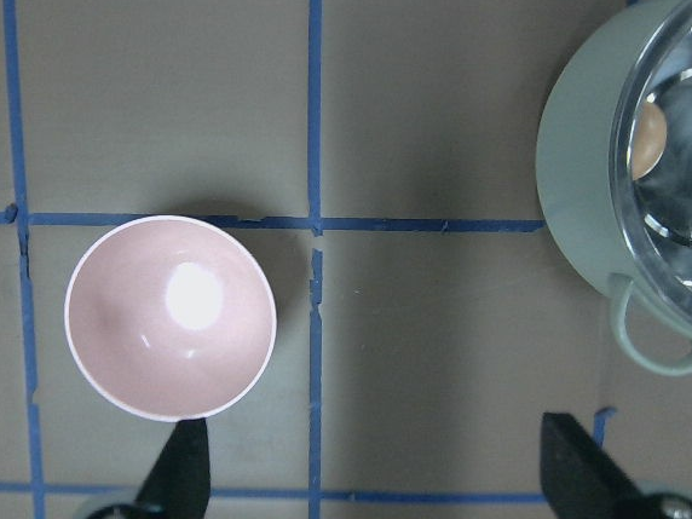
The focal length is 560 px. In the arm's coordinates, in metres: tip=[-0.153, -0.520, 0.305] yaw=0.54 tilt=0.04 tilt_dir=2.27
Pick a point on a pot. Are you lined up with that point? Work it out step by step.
Pot: pixel (627, 205)
Going straight down, the gripper lands at: (347, 273)
Offset right in the image ≈ 0.159 m
Offset up in the image ≈ 0.056 m
Image right, in the arm's axes = (cos(yaw), sin(yaw)) = (cos(0.54), sin(0.54)) = (0.858, 0.514)
Image up, in the arm's axes = (-sin(yaw), cos(yaw)) = (-0.514, 0.858)
Move = offset right * image right + offset up * image up = 0.159 * (0.858, 0.514) + 0.056 * (-0.514, 0.858) = (0.108, 0.130) m
Target = tip + move = (-0.153, -0.520) + (0.108, 0.130) = (-0.045, -0.390) m
Distance to move = sqrt(0.108^2 + 0.130^2) = 0.169 m
Lined up (within 0.02 m)? 0.169 >= 0.02, so no
